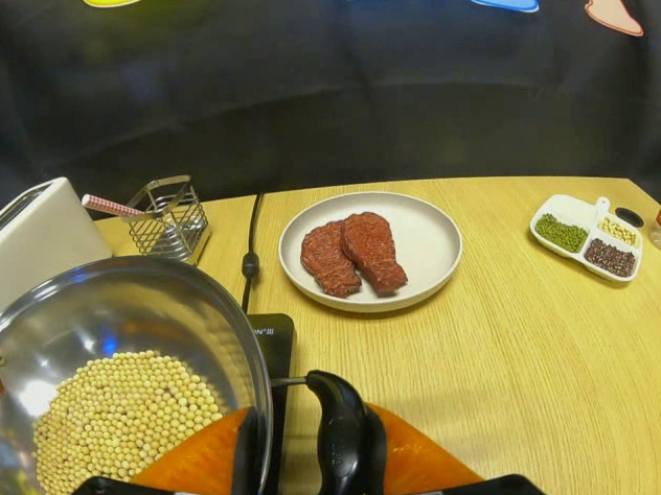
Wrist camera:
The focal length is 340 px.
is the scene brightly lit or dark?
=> fairly bright, indoor lighting
need distance the wooden table @ (522, 375) to the white toaster @ (25, 243)
Report lengths in cm.
=> Approx. 50.2 cm.
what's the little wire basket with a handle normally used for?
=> it's normally used for frying or serving food like fries.
camera to point (119, 234) longer than camera to the black induction cooktop @ (273, 338)?
=> Yep.
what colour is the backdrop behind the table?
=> the backdrop is black.
how far away is the steel pot @ (83, 323) from the camera in this shot
Report lengths in cm.
=> Approx. 20.9 cm.
